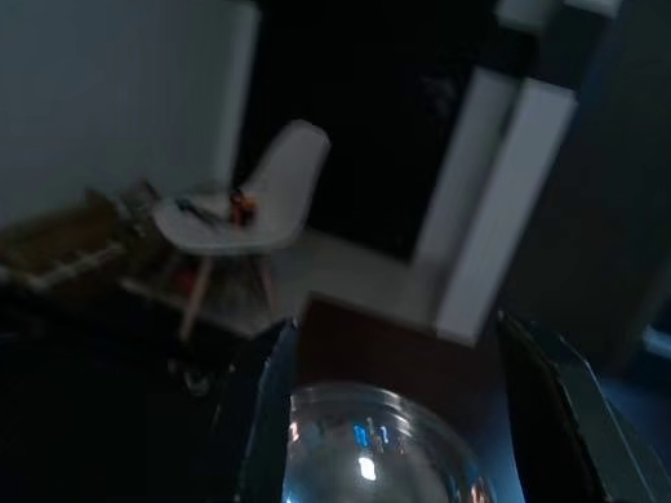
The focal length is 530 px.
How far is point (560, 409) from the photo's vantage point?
0.07 m

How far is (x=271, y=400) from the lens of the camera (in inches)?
3.42

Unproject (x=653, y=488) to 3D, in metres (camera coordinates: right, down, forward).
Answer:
(0.040, 0.030, 0.063)

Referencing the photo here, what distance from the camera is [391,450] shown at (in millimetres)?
364

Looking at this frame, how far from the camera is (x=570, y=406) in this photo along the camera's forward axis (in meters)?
0.07

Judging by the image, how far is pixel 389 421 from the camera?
0.38 m

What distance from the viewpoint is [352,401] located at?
1.288ft

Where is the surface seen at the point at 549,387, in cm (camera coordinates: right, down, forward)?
(3.3, 2.1, 7.9)

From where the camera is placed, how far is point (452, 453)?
365mm

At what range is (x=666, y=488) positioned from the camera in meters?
0.06

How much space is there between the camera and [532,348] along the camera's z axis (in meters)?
0.09
